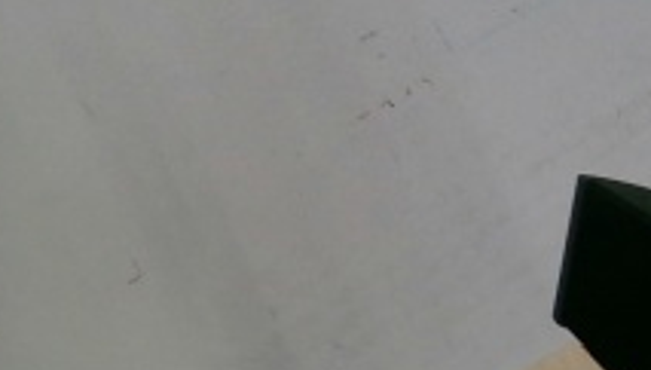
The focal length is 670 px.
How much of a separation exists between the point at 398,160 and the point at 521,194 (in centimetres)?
5.1

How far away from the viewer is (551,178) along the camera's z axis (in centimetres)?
28.2

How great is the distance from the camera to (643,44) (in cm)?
29.5

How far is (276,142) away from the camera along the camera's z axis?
25.5 centimetres

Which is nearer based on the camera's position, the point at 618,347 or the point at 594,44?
the point at 618,347

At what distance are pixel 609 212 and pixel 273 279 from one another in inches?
6.72

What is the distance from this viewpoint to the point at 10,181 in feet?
0.755

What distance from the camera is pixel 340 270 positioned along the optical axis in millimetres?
260

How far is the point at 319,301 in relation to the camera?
0.257 metres

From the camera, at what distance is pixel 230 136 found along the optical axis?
251mm

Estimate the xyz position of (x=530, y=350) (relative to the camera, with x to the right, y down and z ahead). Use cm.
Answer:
(7.8, 6.4, 27.7)

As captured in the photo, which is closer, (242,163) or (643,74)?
(242,163)

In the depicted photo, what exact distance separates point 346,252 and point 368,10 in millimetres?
95

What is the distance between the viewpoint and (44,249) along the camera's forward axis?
0.762 ft

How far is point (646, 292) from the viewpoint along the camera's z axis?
0.296 feet

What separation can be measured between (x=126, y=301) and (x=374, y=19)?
0.145 meters

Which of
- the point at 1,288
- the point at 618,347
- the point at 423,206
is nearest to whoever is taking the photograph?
the point at 618,347

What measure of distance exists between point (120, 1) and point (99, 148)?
0.187ft

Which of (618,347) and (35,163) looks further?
(35,163)

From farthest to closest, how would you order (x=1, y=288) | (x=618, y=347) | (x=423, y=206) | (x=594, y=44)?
(x=594, y=44) > (x=423, y=206) > (x=1, y=288) > (x=618, y=347)

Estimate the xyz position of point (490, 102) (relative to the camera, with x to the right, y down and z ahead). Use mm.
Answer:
(64, -33, 278)

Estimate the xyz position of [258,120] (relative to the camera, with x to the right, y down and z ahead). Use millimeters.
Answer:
(-26, -25, 254)

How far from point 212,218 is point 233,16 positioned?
7.8 centimetres
